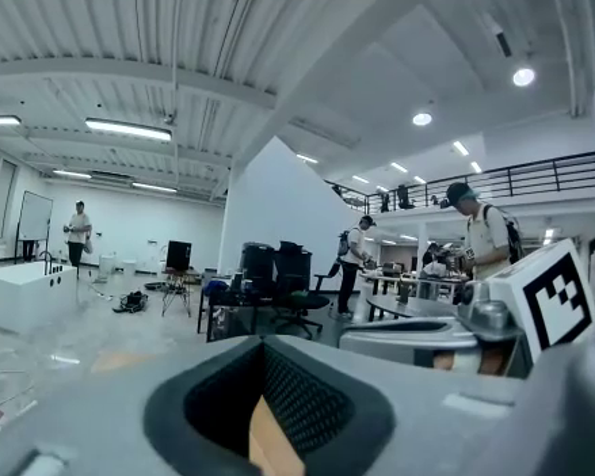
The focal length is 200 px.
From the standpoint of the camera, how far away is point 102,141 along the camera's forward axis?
7.681ft

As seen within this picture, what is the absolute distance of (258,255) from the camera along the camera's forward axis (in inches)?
136.57

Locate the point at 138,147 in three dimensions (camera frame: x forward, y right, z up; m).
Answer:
(2.692, -2.648, 1.593)

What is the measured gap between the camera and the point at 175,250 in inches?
116.56

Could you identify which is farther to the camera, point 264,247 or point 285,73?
point 264,247

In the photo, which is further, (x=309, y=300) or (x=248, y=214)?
(x=248, y=214)

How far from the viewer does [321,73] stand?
1364mm

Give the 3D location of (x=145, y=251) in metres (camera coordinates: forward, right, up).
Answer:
(4.503, -3.981, -0.361)

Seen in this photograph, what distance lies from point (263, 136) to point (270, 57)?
1.00m

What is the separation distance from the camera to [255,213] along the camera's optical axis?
11.970ft

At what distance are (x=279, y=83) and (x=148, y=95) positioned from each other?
1.55 meters

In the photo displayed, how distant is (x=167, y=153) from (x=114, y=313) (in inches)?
109.59

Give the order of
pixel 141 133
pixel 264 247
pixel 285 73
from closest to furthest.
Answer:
1. pixel 285 73
2. pixel 141 133
3. pixel 264 247

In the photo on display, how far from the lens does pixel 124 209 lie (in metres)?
4.19

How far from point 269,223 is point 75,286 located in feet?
11.75

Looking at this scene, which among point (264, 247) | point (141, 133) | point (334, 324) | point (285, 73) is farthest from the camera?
point (264, 247)

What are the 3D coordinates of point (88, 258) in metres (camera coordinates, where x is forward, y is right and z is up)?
(3.823, -5.573, -0.556)

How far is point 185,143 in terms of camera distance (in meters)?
2.97

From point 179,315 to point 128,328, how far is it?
3.117 feet

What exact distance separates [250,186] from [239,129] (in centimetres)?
115.9

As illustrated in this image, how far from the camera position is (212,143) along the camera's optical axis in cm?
299.1

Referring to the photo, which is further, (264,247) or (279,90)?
(264,247)

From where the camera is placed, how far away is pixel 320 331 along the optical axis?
254.4 cm
